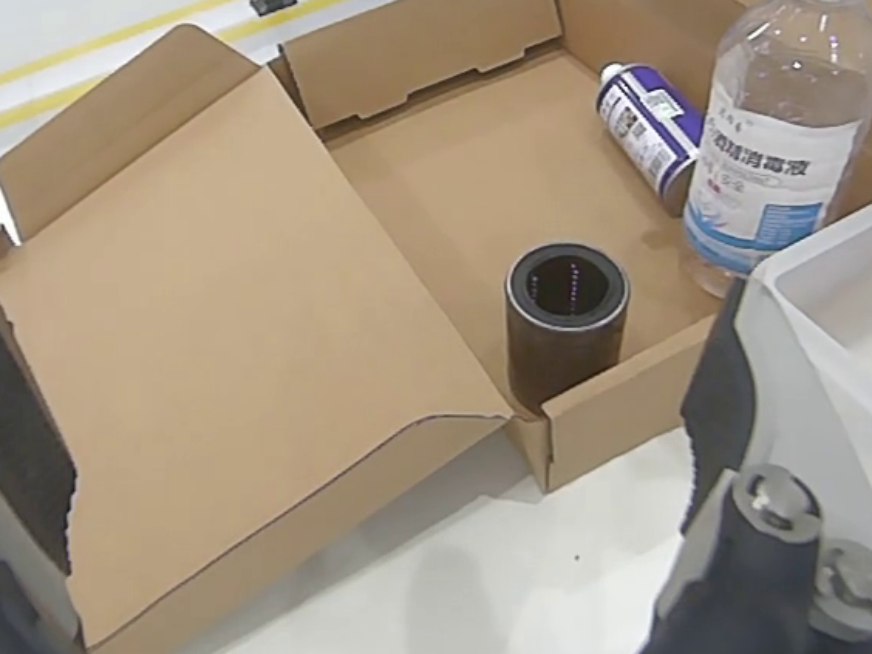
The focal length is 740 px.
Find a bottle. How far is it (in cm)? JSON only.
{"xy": [800, 74], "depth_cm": 28.1}
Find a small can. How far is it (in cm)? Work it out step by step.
Position in the image: (642, 109)
Opposite edges: (624, 152), (690, 103)
Apparent size = √((690 - 624)² + (152 - 103)²) = 82 px
Actual size ≈ 4.4 cm
Depth = focal length × actual size / apparent size = 740 × 4.4 / 82 = 39.7 cm
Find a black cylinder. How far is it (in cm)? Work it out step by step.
Position in the image: (566, 291)
Opposite edges: (507, 327), (623, 327)
Apparent size = 623 - 507 = 116 px
Actual size ≈ 4.6 cm
Depth = focal length × actual size / apparent size = 740 × 4.6 / 116 = 29.3 cm
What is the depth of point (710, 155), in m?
0.33
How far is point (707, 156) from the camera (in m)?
0.34
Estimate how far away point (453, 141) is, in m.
0.50
